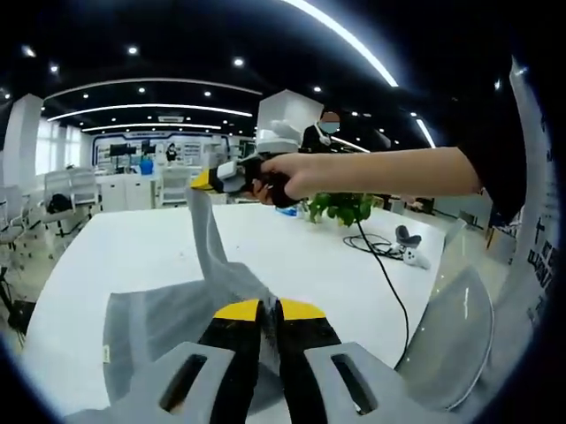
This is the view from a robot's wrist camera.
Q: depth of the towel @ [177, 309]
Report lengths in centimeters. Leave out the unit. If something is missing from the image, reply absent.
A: 31.7
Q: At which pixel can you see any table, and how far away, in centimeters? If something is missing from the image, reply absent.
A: [133, 256], 45.7 centimetres
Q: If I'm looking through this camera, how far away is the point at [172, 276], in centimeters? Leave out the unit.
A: 42.1
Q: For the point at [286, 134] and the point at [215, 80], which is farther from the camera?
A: point at [215, 80]
